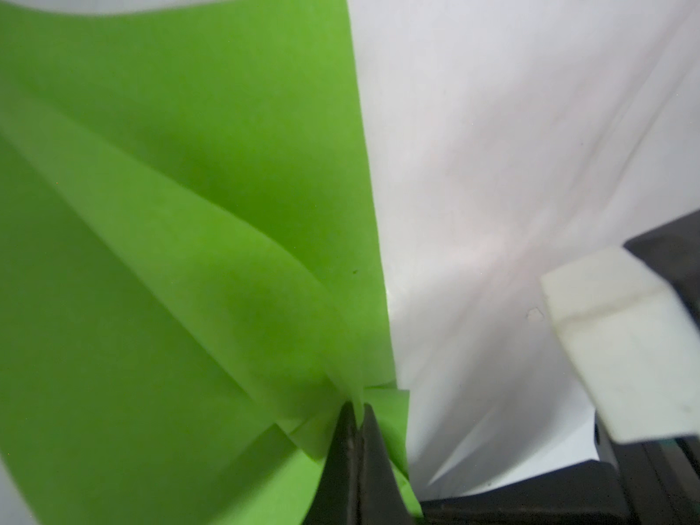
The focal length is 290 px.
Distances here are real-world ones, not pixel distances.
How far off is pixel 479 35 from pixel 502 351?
0.11 metres

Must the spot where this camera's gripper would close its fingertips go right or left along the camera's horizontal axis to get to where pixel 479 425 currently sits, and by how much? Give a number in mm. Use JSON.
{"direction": "right", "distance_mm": 56}

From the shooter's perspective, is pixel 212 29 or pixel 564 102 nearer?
pixel 212 29

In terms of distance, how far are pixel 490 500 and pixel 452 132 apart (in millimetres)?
123

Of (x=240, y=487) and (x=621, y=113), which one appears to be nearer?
(x=240, y=487)

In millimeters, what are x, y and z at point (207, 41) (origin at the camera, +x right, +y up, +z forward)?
(-31, 46, 65)

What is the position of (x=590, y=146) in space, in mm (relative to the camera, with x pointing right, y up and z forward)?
(98, 44, 116)

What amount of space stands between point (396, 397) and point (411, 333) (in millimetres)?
23

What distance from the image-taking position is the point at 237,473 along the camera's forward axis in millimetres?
89

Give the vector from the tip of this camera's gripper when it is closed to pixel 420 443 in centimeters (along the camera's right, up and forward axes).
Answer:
(2.7, -2.0, 2.6)

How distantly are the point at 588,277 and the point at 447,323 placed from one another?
0.183 ft

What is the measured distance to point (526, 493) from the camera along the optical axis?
0.10m

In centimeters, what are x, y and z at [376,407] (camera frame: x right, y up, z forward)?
(0.9, -4.7, 10.2)

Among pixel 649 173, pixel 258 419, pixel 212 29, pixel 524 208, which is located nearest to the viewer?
pixel 212 29

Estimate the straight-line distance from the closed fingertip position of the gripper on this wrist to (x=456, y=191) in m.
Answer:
0.08

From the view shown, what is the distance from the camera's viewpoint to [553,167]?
112 millimetres

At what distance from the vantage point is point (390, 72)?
0.08m

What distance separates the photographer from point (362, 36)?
0.08 m

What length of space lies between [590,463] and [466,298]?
6.8 cm

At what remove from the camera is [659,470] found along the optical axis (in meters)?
0.10

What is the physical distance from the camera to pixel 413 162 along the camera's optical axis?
0.09m

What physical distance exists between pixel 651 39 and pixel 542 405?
0.515 feet

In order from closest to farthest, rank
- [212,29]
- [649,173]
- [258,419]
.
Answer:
[212,29], [258,419], [649,173]

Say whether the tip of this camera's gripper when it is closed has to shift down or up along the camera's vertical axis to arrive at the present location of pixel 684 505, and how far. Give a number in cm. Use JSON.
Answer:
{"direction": "down", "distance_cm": 1.9}

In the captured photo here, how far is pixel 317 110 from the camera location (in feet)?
0.25

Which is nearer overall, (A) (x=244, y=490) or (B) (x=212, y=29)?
(B) (x=212, y=29)

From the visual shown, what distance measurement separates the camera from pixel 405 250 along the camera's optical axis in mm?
98
